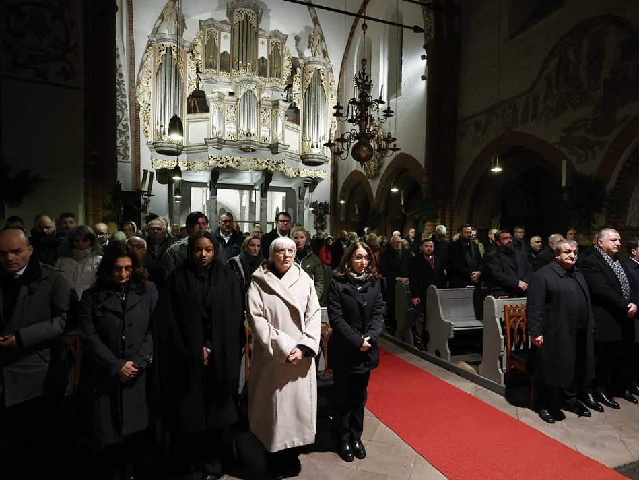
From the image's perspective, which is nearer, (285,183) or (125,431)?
(125,431)

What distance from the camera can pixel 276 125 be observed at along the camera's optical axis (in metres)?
15.0

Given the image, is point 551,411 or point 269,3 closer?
point 551,411

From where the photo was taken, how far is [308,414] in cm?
264

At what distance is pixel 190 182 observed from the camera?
16141 millimetres

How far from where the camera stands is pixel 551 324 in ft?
11.2

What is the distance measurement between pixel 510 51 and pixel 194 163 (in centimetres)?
1074

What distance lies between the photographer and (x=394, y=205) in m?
14.1

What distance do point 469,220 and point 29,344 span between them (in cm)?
932

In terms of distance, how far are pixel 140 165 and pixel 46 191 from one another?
1012 cm

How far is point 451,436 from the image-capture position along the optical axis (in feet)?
10.6

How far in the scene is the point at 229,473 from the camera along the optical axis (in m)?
2.77

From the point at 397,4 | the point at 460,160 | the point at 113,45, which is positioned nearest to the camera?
the point at 113,45

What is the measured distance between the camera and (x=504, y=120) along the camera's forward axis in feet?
28.1

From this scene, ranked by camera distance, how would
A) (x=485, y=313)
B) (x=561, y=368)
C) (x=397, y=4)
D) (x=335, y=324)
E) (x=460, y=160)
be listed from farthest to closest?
(x=397, y=4) → (x=460, y=160) → (x=485, y=313) → (x=561, y=368) → (x=335, y=324)

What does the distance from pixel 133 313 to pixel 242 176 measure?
14.2m

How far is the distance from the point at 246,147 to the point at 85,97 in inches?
303

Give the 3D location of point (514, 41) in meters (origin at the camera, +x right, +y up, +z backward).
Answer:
(4.29, 4.34, -8.47)

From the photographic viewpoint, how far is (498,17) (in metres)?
8.91

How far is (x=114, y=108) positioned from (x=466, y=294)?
7.12 meters

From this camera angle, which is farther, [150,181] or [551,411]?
[150,181]

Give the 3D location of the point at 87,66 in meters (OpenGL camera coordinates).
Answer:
(-3.92, 2.94, -7.07)

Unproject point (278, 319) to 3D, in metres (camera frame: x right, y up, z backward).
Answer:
(-0.26, -0.52, -2.61)
